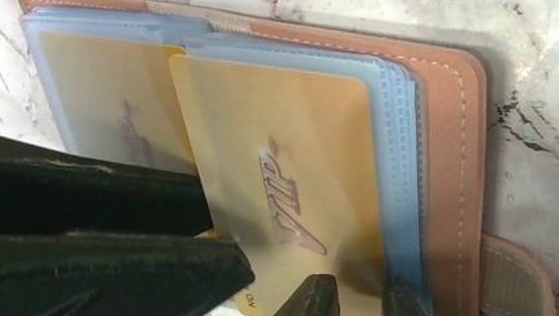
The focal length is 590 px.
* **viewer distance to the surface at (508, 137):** 0.110m
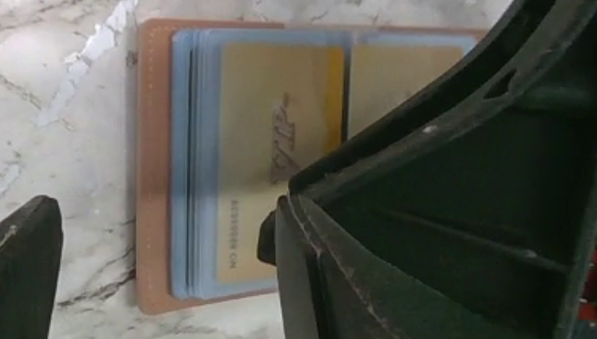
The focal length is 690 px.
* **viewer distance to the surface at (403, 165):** 0.179m
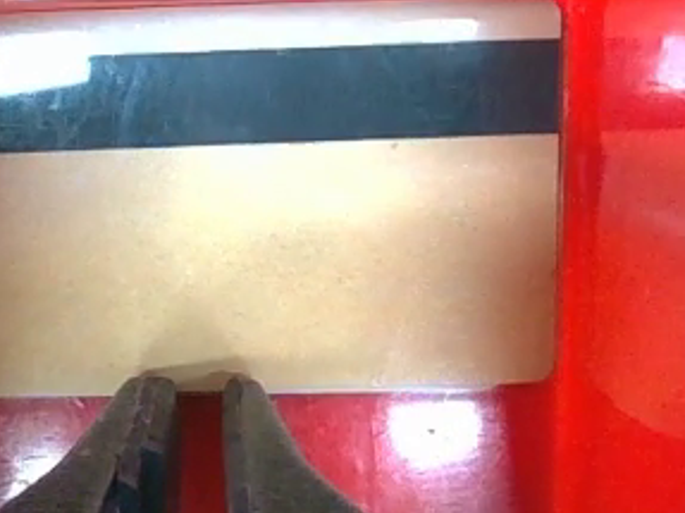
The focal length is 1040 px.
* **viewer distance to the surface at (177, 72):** 0.144m
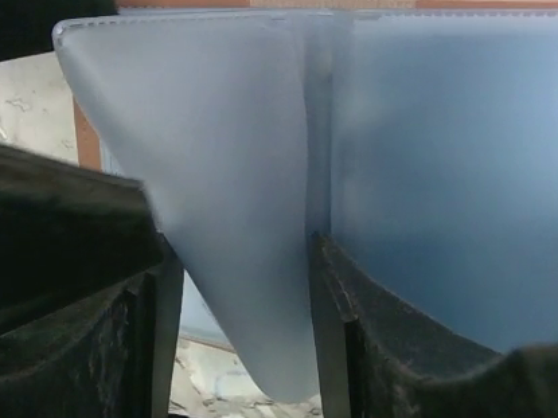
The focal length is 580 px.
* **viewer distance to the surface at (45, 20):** 0.128m
